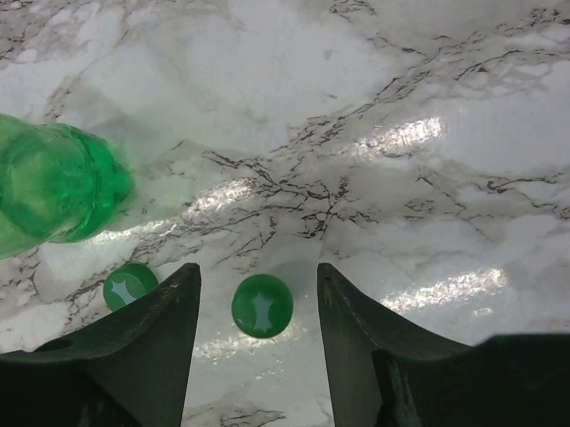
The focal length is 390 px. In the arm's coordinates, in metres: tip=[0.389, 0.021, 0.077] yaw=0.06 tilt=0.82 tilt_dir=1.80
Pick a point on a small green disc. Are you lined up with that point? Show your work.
Small green disc: pixel (263, 299)
Spot straight below the gripper: (282, 250)
Gap right in the picture ~ -0.005 m
Gap up in the picture ~ -0.020 m
Picture right, in the arm's axes = (cos(yaw), sin(yaw)) = (cos(0.06), sin(0.06)) = (0.998, 0.060)
Picture up, in the arm's axes = (-sin(yaw), cos(yaw)) = (-0.060, 0.998)
Move = gap right * picture right + gap up * picture up = -0.005 * (0.998, 0.060) + (-0.020) * (-0.060, 0.998) = (-0.004, -0.020) m
Goal = tip + move = (0.389, 0.021) + (-0.004, -0.020) = (0.385, 0.001) m
Distance to move = sqrt((-0.004)**2 + (-0.020)**2) = 0.02040 m
Lined up (within 0.02 m)? 0.02040 >= 0.02, so no
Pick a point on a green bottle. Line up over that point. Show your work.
Green bottle: pixel (35, 185)
Spot straight below the gripper: (282, 250)
Gap right in the picture ~ -0.082 m
Gap up in the picture ~ 0.035 m
Picture right, in the arm's axes = (cos(yaw), sin(yaw)) = (cos(0.06), sin(0.06)) = (0.998, 0.060)
Picture up, in the arm's axes = (-sin(yaw), cos(yaw)) = (-0.060, 0.998)
Move = gap right * picture right + gap up * picture up = -0.082 * (0.998, 0.060) + 0.035 * (-0.060, 0.998) = (-0.084, 0.030) m
Goal = tip + move = (0.389, 0.021) + (-0.084, 0.030) = (0.305, 0.051) m
Distance to move = sqrt((-0.084)**2 + 0.030**2) = 0.089 m
Lined up before moving (within 0.02 m)? 0.089 >= 0.02, so no
